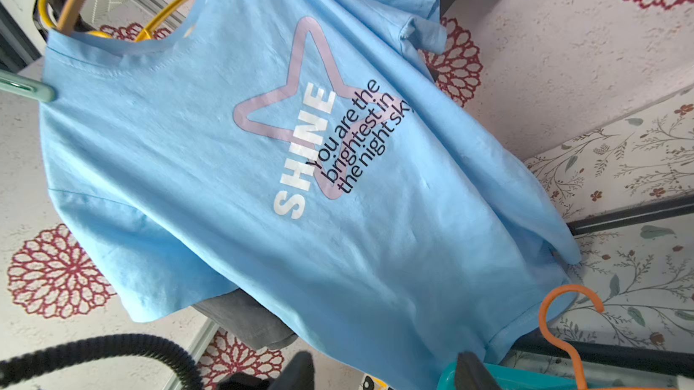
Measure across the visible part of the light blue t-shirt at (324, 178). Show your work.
Physical span ≈ 40.8 cm
Opposite edges: (109, 280), (465, 112)
Span in pixels = √((465 - 109)² + (280 - 112)²) = 394 px
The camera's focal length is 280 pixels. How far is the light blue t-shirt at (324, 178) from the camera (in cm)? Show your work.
Distance = focal length × physical span / span in pixels = 280 × 40.8 / 394 = 29.0 cm
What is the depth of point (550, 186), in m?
0.51
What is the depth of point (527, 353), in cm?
38.2
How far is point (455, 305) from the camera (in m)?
0.40
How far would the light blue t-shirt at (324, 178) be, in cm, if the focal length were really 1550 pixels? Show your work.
Distance = focal length × physical span / span in pixels = 1550 × 40.8 / 394 = 160.5 cm
